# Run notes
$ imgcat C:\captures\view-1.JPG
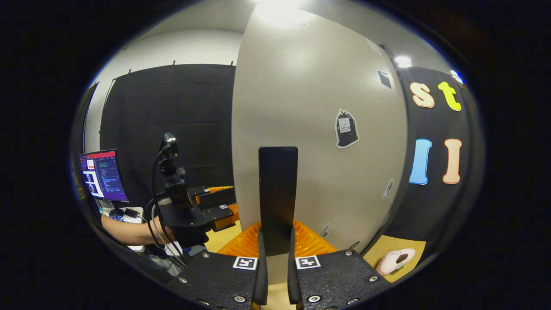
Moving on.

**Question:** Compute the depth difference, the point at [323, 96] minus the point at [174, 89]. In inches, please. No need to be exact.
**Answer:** Around -19 inches.

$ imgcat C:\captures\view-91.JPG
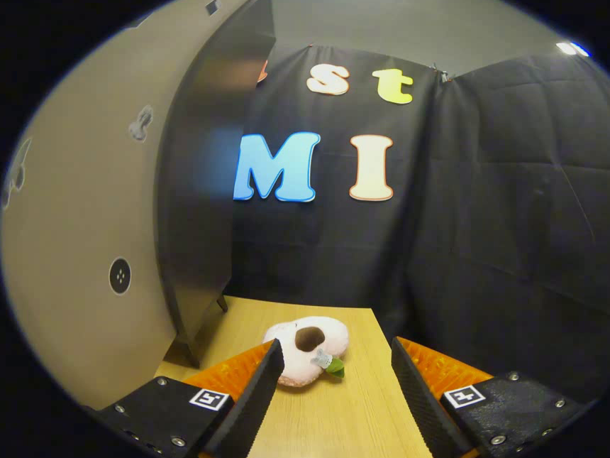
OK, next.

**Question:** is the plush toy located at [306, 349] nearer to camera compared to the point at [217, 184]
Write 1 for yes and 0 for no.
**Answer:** 1

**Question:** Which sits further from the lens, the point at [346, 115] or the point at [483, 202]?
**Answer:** The point at [346, 115].

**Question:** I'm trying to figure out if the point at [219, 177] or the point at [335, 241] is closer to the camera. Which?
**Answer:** The point at [219, 177].

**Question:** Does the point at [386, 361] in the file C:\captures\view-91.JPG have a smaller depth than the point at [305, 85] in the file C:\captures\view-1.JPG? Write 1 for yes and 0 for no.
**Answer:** 0

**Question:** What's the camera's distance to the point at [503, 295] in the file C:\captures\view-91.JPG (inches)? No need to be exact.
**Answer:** Around 18 inches.

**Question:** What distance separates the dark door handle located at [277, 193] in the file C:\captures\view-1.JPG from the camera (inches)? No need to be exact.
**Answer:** Around 5 inches.

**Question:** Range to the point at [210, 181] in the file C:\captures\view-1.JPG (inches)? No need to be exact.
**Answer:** Around 34 inches.

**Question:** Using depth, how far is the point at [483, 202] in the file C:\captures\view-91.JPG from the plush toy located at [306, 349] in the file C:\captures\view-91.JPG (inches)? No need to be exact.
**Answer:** Around 28 inches.

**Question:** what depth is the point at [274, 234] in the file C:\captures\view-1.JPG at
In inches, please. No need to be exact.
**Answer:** Around 5 inches.

